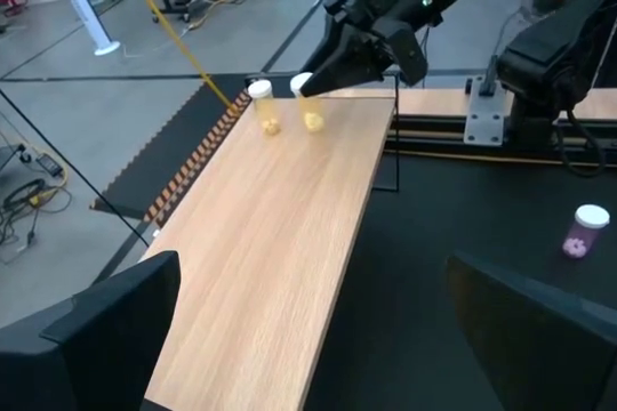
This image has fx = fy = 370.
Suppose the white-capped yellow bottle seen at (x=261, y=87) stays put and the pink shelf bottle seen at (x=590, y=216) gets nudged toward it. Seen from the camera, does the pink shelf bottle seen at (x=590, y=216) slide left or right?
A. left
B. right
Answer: A
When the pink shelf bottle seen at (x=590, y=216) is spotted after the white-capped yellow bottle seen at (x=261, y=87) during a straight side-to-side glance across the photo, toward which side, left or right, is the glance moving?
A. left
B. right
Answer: B
